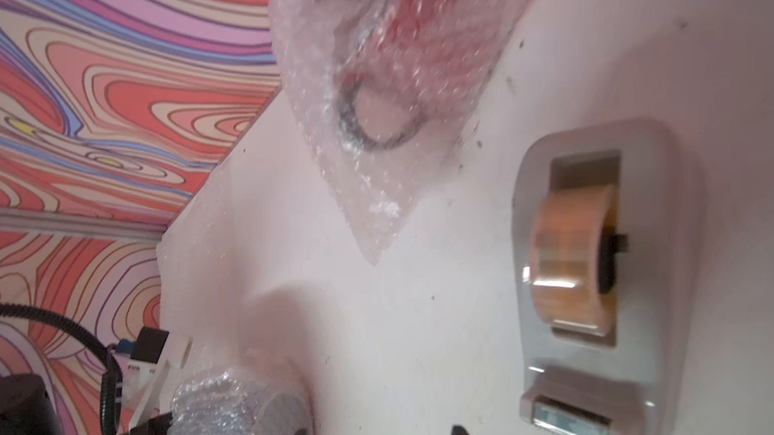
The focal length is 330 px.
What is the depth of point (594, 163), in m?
0.12
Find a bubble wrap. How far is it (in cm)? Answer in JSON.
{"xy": [389, 33], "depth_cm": 16.5}
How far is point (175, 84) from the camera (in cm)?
42.3
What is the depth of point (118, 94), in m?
0.43
